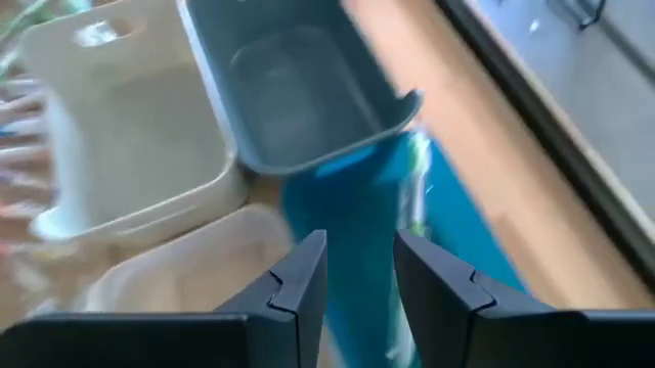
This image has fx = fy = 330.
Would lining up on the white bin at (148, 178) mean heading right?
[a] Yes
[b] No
[b]
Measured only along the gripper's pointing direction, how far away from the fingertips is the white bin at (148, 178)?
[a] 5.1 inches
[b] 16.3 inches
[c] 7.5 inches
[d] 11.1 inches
[c]
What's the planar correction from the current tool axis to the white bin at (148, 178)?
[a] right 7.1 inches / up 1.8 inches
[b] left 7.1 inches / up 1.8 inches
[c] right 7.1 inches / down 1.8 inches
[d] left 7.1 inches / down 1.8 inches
[d]
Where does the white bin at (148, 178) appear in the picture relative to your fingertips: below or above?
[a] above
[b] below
[a]
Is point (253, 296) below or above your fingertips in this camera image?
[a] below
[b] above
[a]
